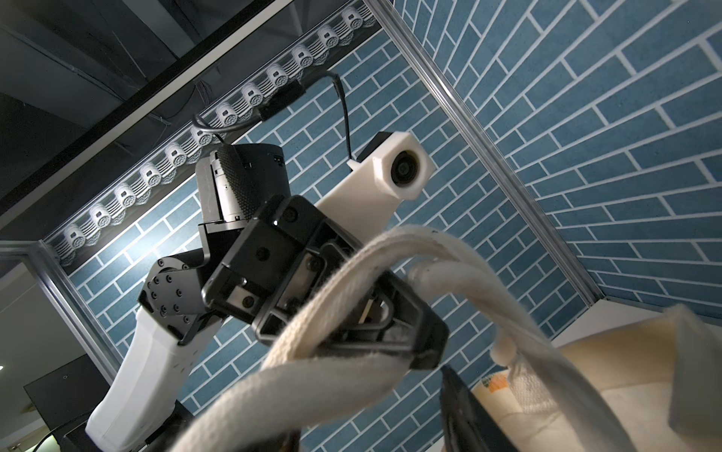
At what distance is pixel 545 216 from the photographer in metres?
0.625

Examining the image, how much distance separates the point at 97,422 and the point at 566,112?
0.729 m

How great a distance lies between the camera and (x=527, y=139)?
1.743 ft

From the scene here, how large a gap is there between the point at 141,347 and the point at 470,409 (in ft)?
0.937

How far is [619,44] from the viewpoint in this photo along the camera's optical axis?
31.9 cm

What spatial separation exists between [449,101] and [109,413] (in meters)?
0.767

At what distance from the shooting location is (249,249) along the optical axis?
0.385 ft

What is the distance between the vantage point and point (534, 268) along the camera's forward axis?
0.652 m

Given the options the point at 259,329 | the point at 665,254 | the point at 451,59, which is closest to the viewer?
the point at 259,329

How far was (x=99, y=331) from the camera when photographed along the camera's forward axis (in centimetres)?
62.4

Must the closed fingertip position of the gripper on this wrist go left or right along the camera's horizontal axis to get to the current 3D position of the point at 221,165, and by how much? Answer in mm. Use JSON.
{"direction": "left", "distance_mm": 97}

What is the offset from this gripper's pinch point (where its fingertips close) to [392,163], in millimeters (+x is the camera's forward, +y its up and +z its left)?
(56, 90, -16)

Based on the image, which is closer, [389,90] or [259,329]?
[259,329]

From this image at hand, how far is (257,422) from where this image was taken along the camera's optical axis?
61 millimetres

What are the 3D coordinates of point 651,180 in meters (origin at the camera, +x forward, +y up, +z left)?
(0.381, 0.080, -0.427)

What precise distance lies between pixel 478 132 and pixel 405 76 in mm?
232

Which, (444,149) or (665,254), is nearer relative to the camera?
(665,254)

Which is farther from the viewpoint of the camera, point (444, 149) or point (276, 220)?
point (444, 149)

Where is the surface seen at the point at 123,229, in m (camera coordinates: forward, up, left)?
(0.637, 0.015, 0.612)

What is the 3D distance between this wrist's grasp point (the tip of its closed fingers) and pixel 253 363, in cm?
64.6

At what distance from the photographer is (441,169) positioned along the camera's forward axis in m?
0.653

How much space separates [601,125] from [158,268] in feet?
1.949

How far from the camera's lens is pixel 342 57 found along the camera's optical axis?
0.653 m

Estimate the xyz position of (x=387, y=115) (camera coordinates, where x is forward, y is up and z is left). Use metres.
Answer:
(0.654, 0.291, -0.054)

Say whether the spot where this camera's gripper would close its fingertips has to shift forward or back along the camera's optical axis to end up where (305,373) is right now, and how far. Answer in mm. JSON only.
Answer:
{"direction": "back", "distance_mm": 22}

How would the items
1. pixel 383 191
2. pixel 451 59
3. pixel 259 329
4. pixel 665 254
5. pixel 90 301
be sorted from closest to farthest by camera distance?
pixel 259 329 → pixel 383 191 → pixel 665 254 → pixel 451 59 → pixel 90 301

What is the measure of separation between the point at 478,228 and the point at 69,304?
3.330 ft
